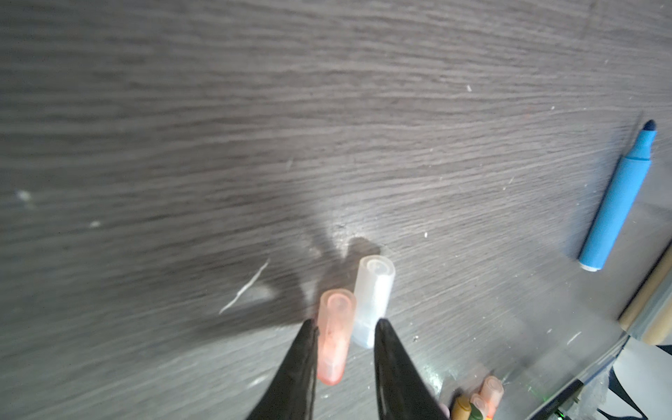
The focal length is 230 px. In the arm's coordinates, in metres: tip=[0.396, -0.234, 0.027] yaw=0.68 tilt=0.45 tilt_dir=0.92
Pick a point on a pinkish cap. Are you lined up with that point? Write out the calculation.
Pinkish cap: pixel (334, 327)
Spot straight below the gripper: (341, 335)
Gap right in the picture ≈ -0.002 m
Gap up in the picture ≈ 0.003 m
Picture right, in the arm's axes = (cos(yaw), sin(yaw)) = (cos(0.68), sin(0.68)) = (0.778, 0.629)
Picture up, in the arm's axes = (-sin(yaw), cos(yaw)) = (-0.629, 0.778)
Move = gap right · picture right + gap up · picture up = -0.002 · (0.778, 0.629) + 0.003 · (-0.629, 0.778) = (-0.003, 0.001) m
New position = tip + move = (0.396, -0.234) + (-0.003, 0.001) = (0.393, -0.233) m
Distance to move = √((-0.003)² + 0.001²) = 0.003 m
Lined up (within 0.02 m)? 0.003 < 0.02, so yes
